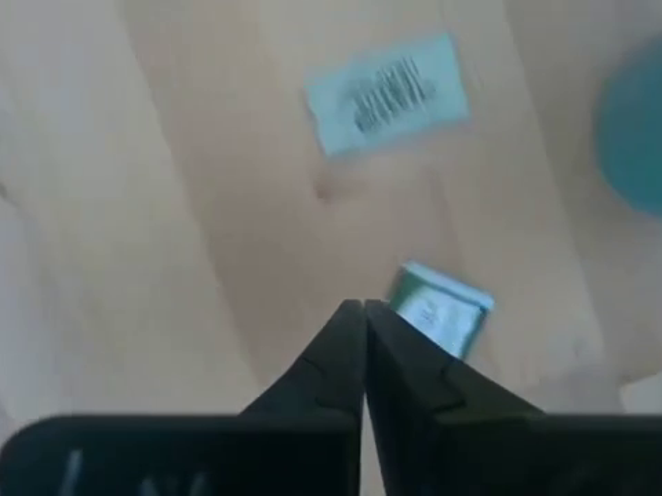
(1) Report the point-to-point distance between the surface at (461, 164) and the green sachet at (439, 310). I need it in m.
Solution: 0.059 metres
(2) Report the point-to-point distance between the surface at (630, 302) and the surface at (141, 301). I need it in m.
Solution: 0.199 metres
(3) Report the point-to-point distance between the surface at (513, 93) and the surface at (614, 234). I need it in m.
Solution: 0.072 metres
